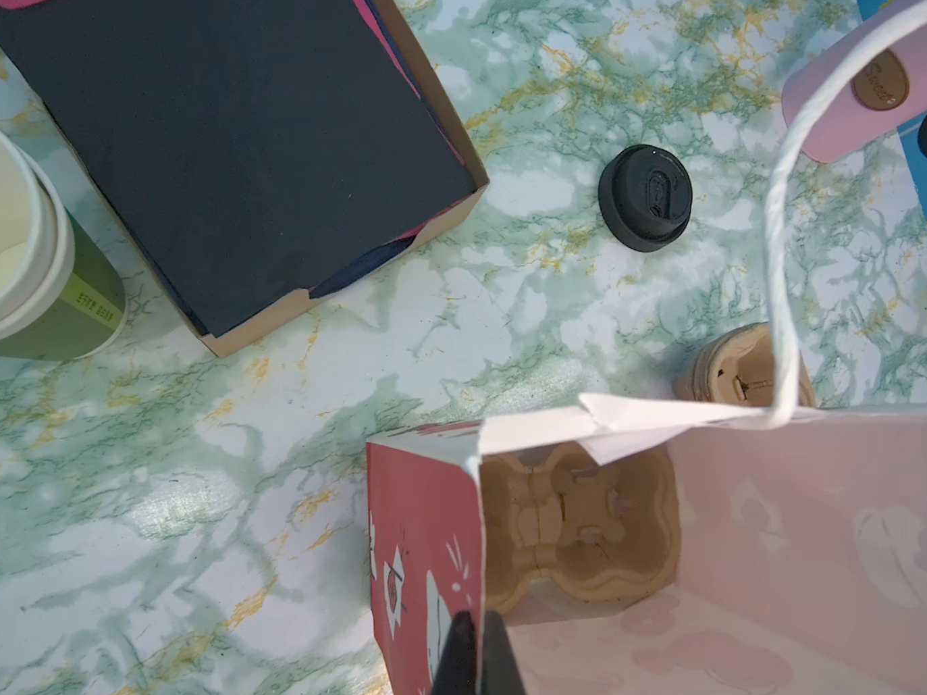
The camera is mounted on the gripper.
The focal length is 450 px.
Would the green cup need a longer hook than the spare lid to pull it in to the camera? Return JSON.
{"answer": "no"}

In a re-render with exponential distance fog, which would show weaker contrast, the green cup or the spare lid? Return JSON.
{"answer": "the spare lid"}

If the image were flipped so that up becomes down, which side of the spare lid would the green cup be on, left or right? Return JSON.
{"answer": "left"}

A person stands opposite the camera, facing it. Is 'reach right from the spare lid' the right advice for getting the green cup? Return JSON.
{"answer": "yes"}

